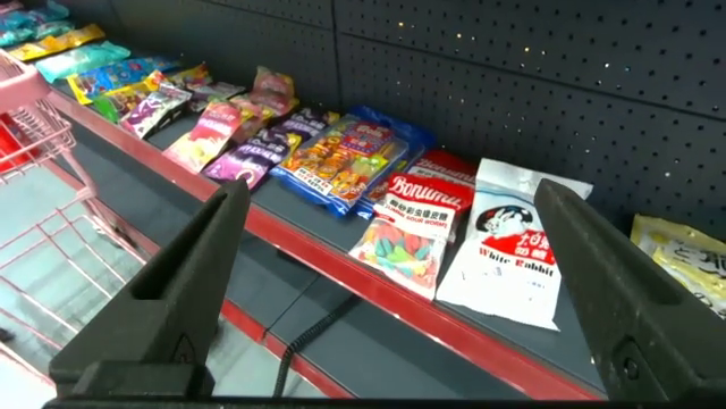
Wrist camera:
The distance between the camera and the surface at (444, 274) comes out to 0.481 m.
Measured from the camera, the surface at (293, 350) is 0.861 m away.
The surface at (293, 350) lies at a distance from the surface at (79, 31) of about 1.185 m.
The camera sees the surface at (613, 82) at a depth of 0.474 m.
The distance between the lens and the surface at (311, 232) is 0.555 m.
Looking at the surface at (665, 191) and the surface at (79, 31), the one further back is the surface at (79, 31).
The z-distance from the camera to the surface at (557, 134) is 0.553 m.
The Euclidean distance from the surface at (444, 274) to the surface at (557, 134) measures 0.278 m.
